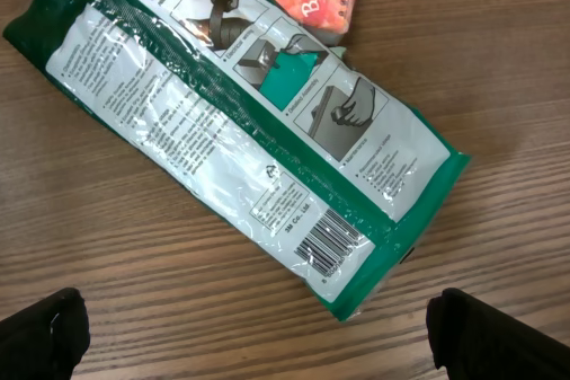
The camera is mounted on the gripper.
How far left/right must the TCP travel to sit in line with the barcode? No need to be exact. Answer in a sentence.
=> Lining my fingers up with the barcode takes a sideways move of 0.04m right.
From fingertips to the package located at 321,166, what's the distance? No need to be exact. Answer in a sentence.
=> From the end effector fingertips to the package located at 321,166 it is 0.14m.
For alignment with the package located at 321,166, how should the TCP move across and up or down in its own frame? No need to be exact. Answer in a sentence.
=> To line the gripper up with the package located at 321,166 in its own frame, it should move 0.04m right and 0.02m down.
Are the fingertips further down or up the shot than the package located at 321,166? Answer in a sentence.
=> In the shot, the fingertips appear further down.
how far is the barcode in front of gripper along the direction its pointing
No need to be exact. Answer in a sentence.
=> Along where the gripper points, the separation between its tips and the barcode is 0.12m.
